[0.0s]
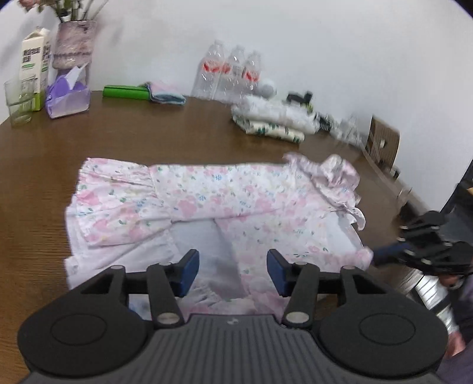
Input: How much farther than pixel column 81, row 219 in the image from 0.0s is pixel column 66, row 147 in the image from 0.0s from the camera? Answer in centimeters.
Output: 9.9
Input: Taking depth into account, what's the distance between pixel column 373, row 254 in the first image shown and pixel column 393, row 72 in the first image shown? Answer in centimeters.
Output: 118.3
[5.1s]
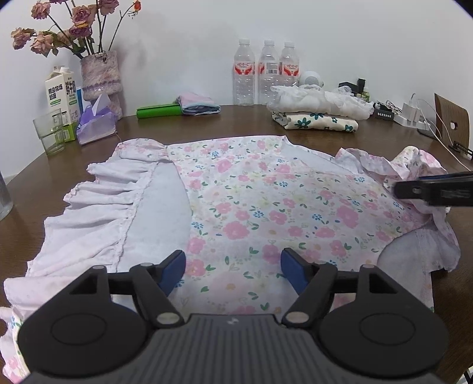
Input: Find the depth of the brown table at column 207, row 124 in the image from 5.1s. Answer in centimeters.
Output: 48.7
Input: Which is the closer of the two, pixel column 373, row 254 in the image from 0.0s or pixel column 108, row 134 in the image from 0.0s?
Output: pixel column 373, row 254 in the image from 0.0s
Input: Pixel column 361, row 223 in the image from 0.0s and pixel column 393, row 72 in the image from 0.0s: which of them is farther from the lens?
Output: pixel column 393, row 72 in the image from 0.0s
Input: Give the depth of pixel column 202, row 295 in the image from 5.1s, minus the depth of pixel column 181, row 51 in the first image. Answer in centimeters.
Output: -47.1
